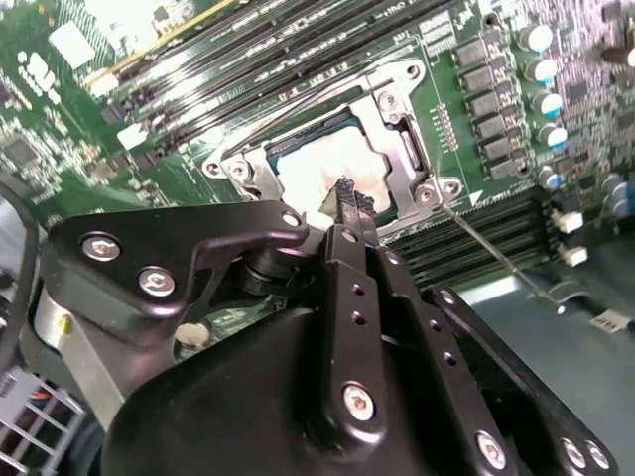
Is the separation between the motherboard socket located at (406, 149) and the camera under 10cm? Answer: no
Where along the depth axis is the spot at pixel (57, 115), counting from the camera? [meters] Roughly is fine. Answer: 0.17m or so.
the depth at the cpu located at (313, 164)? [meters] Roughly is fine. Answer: Somewhere near 0.17m.
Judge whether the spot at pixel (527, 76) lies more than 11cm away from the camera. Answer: yes
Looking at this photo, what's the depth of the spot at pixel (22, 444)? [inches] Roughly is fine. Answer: The camera is 8in from the spot at pixel (22, 444).
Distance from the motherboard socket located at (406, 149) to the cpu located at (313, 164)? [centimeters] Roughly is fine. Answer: roughly 4cm
